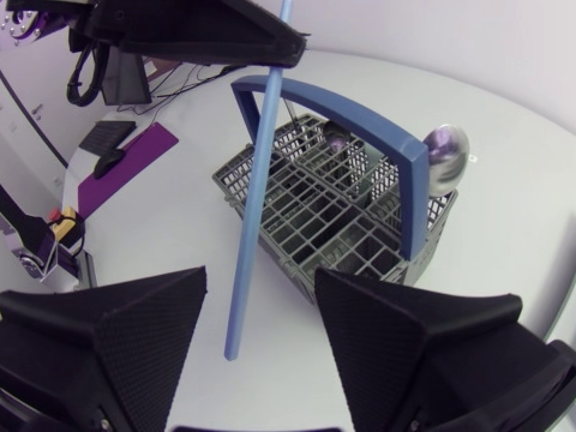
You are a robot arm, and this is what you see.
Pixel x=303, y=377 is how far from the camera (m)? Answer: Estimated at 0.253 m.
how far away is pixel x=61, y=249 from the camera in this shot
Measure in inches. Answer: Depth: 14.6 in.
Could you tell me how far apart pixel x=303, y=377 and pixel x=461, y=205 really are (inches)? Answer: It comes to 11.6 in.
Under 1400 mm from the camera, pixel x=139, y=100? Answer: Yes.
